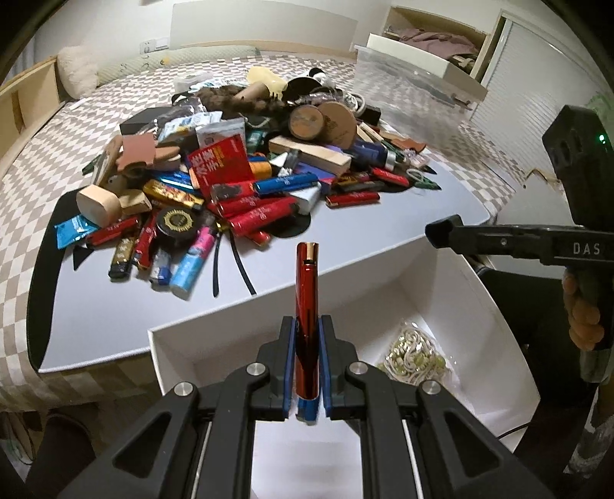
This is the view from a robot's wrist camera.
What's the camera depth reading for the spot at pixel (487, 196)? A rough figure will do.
407 mm.
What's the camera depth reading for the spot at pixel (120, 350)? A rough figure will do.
148 mm.
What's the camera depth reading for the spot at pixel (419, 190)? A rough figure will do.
356 mm.
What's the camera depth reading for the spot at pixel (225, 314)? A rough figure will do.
155 mm.
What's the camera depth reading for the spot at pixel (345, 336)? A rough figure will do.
263 mm.
